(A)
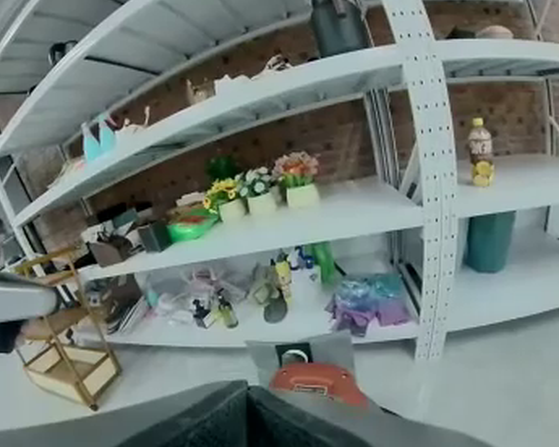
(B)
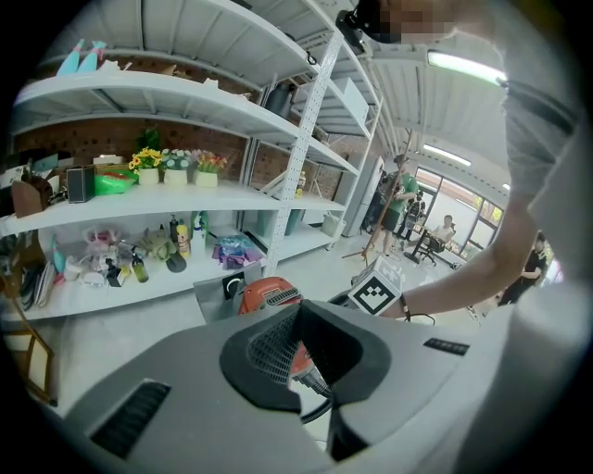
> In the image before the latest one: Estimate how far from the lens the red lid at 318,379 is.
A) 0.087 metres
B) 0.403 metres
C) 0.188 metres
B
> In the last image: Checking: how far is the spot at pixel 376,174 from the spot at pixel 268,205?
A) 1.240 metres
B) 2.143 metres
B
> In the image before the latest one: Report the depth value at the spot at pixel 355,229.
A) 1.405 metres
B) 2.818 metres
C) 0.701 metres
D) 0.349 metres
C
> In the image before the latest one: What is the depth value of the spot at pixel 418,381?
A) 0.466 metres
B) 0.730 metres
B
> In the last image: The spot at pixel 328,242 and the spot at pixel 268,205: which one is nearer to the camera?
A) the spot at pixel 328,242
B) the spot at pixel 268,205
B
